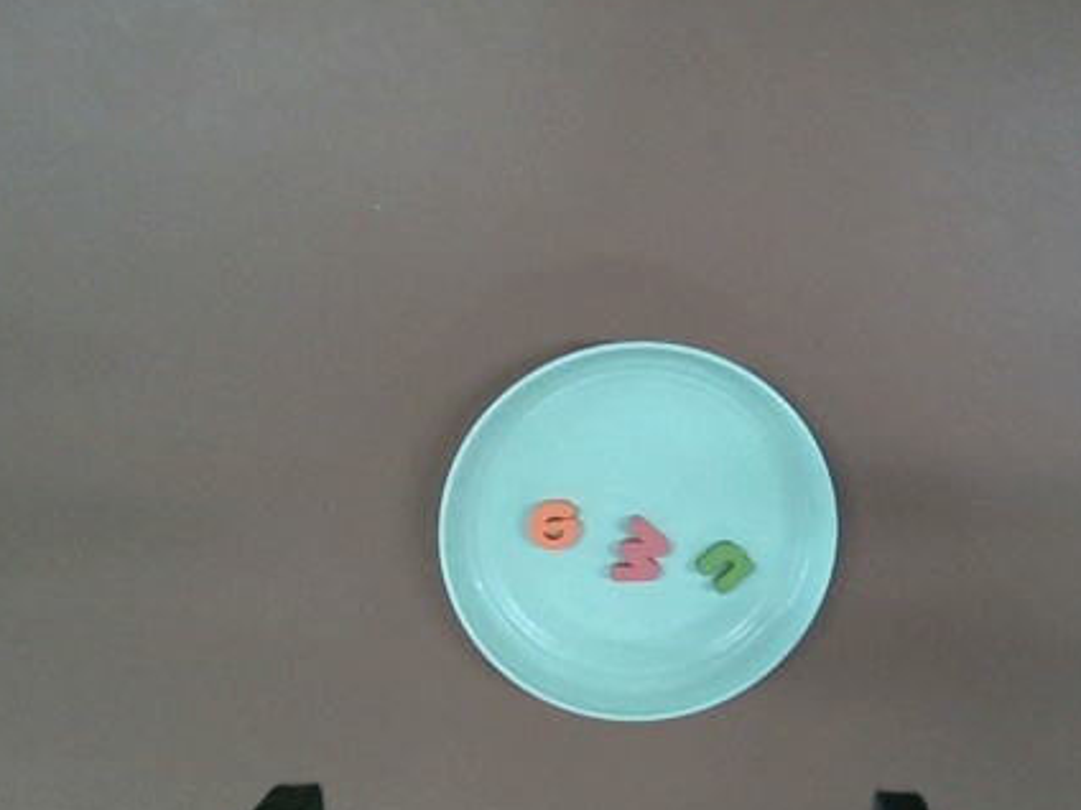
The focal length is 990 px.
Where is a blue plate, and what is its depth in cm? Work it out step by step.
Location: (656, 431)
Opposite edges: (439, 531), (837, 531)
Apparent size = 837 − 439 = 398 px
Physical size ≈ 19.9 cm
Distance from the camera = focal length × physical size ÷ apparent size = 990 × 19.9 ÷ 398 = 49.5 cm
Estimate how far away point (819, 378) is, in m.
0.51
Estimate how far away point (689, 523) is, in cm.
51.5
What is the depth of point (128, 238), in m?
0.47
